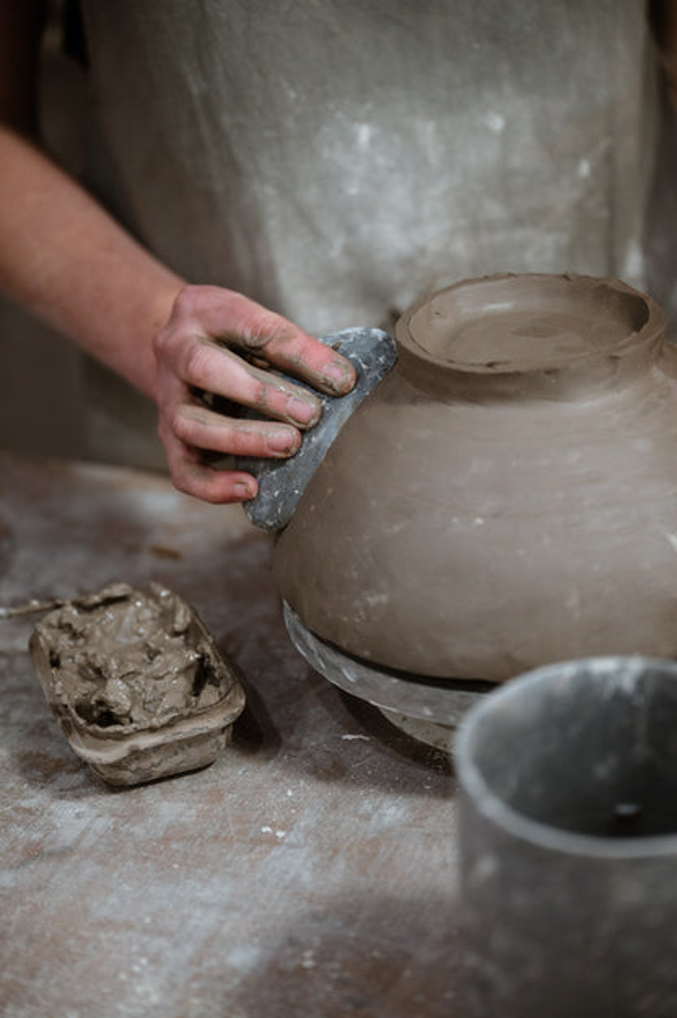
the pot rim at (529, 367) depth (from camera) - 83.6 centimeters
the pot rim at (529, 367) long side - 12.3 centimeters
